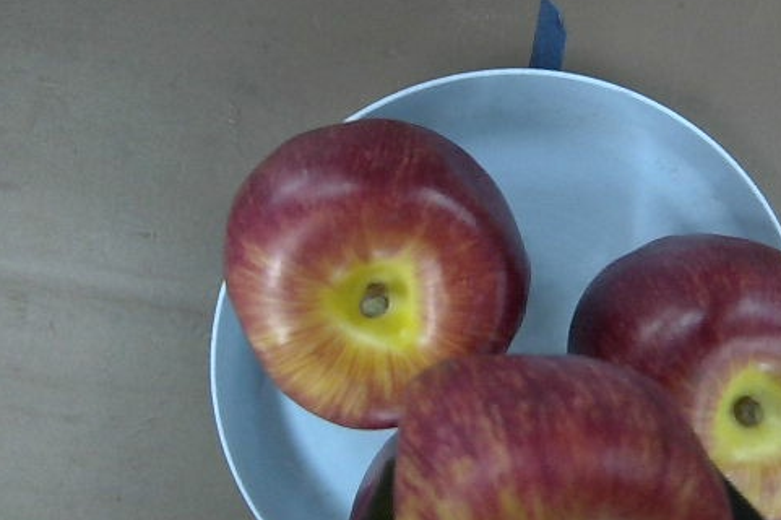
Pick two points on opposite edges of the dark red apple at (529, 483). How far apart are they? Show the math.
Physical size ≈ 5.3 cm
Opposite edges: (395, 483), (721, 483)
Apparent size = 721 − 395 = 326 px
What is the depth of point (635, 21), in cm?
23.2
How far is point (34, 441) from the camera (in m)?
0.242
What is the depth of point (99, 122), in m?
0.229
